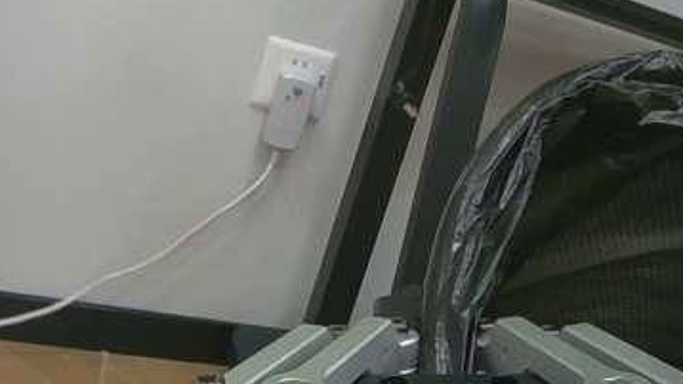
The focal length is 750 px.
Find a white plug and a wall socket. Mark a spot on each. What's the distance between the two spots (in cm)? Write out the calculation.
White plug: at (296, 88), depth: about 86.7 cm
Wall socket: at (283, 54), depth: about 87.6 cm
Offset across the image: about 4.4 cm
Depth offset = 87.6 - 86.7 = 0.9 cm
Distance = sqrt(offset across the image^2 + depth offset^2) = sqrt(4.4^2 + 0.9^2) = 4.5 cm
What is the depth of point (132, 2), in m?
0.818
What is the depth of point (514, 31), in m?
0.951
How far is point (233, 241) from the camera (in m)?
0.935
